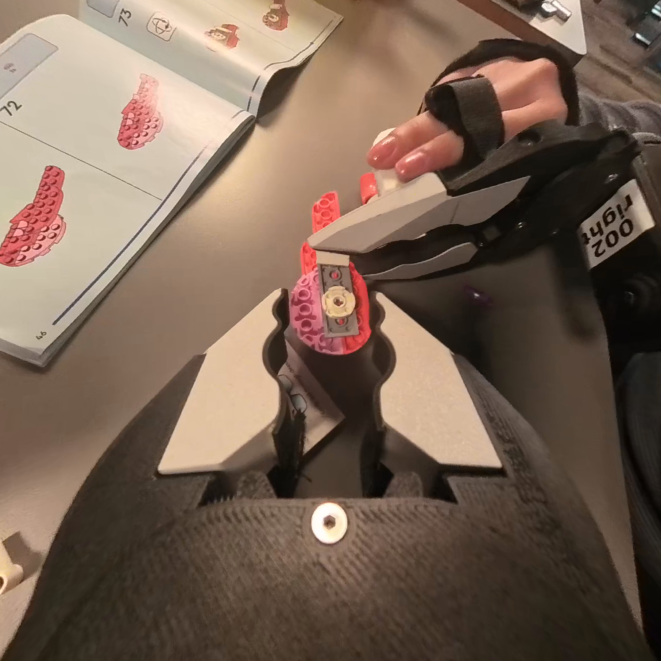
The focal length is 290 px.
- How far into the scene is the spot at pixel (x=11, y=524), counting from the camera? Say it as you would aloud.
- One hundred nine millimetres
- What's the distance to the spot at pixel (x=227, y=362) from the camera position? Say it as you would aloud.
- Ninety millimetres
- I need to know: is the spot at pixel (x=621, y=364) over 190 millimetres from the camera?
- Yep
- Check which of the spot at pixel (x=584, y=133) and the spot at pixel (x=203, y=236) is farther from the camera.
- The spot at pixel (x=203, y=236)
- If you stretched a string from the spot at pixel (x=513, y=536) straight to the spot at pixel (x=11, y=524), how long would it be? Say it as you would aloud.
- One hundred sixty-one millimetres
